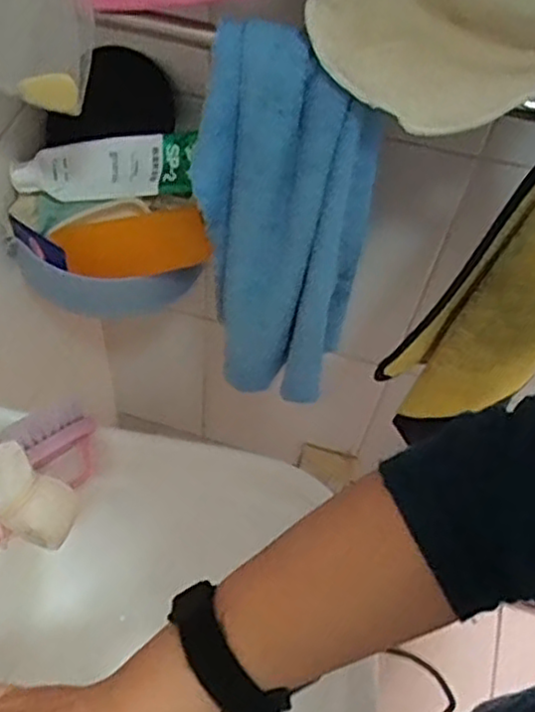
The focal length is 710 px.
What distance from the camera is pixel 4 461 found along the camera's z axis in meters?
0.33

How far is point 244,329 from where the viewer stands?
65.7 centimetres

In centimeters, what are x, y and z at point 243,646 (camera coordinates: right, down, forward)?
(-1.1, 13.6, 32.5)

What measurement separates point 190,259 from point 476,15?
0.984 feet

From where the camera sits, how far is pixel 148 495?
2.138 ft

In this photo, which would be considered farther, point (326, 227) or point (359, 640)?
point (326, 227)

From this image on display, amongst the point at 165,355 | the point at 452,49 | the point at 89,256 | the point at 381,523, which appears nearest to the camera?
the point at 381,523

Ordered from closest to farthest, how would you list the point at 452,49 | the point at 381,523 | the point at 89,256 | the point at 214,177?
the point at 381,523 → the point at 452,49 → the point at 214,177 → the point at 89,256

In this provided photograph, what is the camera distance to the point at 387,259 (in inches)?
32.05

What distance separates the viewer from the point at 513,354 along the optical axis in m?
0.58

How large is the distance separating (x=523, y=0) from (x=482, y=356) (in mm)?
258

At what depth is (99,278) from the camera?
25.13 inches

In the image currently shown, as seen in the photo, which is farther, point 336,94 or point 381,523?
point 336,94

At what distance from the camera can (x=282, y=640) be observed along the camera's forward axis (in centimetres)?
32.3

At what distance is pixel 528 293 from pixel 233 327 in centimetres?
25.6

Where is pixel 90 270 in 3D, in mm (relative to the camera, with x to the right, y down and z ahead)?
(-160, -77, 634)

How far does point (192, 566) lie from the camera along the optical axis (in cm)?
68.2

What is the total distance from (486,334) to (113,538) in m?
0.38

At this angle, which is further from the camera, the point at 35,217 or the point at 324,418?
the point at 324,418

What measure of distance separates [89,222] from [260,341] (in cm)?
18.9

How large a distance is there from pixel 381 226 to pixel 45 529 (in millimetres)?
539

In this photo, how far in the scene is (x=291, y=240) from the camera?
56.5 cm

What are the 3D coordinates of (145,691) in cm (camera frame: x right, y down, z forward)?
(-5.7, 15.8, 32.3)
